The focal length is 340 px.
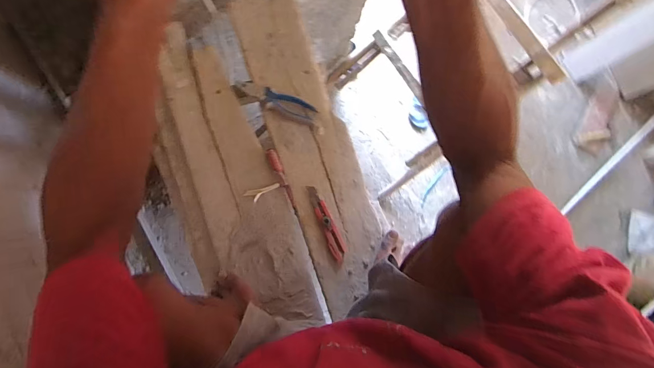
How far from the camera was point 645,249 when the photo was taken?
201.1 cm

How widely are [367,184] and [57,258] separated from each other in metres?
1.76

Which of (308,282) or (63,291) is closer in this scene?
(63,291)

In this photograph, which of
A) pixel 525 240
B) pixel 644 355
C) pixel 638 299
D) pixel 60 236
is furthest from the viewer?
pixel 638 299

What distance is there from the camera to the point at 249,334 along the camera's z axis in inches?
15.93

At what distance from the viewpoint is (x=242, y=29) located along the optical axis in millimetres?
756

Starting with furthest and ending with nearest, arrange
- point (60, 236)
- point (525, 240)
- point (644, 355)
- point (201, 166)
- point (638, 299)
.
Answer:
point (638, 299)
point (201, 166)
point (60, 236)
point (525, 240)
point (644, 355)

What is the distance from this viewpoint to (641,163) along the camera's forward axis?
2152 mm

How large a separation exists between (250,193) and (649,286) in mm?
2432

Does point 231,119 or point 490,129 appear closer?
point 490,129

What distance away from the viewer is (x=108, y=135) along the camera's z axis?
254 millimetres

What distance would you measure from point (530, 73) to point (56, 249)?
1616mm

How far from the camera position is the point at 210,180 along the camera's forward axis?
0.72m

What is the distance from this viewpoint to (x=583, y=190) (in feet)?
6.89

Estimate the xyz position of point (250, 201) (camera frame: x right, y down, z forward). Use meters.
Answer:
(-0.165, 0.039, 0.729)

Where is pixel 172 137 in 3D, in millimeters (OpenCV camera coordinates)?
(-340, -103, 737)

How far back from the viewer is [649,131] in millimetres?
2138

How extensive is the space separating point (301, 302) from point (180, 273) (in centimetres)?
142.6

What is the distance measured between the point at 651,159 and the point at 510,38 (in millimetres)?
1537

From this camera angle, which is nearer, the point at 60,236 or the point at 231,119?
the point at 60,236

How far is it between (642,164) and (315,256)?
2.50m

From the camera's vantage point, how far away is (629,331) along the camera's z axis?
0.19m

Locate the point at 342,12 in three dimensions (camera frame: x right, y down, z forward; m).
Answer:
(0.058, -0.657, 1.284)
